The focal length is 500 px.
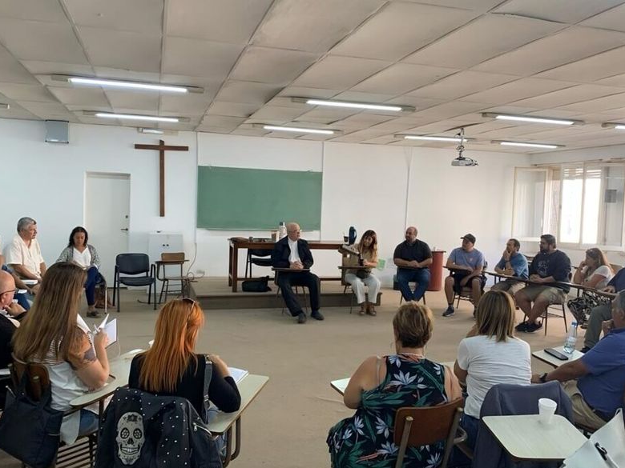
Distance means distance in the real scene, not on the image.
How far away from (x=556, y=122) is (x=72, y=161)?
22.8ft

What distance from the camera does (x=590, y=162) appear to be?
8464mm

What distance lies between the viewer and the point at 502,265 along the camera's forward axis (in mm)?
7200

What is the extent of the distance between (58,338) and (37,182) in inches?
249

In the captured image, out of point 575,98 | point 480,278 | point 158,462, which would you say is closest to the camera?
point 158,462

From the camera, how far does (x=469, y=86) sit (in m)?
4.64

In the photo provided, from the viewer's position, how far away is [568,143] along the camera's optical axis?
323 inches

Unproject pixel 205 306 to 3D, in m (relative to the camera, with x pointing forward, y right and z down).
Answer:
(6.77, -1.46, 1.00)

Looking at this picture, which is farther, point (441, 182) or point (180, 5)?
point (441, 182)

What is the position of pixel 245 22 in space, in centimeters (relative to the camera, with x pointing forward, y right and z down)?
(321, -43, -137)

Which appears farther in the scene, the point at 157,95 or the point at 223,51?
the point at 157,95

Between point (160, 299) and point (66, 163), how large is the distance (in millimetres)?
2641

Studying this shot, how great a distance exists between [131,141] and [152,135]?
35 centimetres

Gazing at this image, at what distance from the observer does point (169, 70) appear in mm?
4417

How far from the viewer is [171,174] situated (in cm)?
816

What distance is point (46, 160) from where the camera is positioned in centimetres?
762

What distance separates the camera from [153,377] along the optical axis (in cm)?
184

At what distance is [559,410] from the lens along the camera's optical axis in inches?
83.2

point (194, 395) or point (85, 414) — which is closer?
point (194, 395)

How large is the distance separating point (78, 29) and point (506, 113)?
15.2ft

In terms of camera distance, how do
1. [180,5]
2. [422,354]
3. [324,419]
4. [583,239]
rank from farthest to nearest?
[583,239]
[324,419]
[180,5]
[422,354]

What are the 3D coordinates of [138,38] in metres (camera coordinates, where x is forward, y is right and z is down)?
(3.57, -1.26, -1.41)

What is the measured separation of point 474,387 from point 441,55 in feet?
8.16
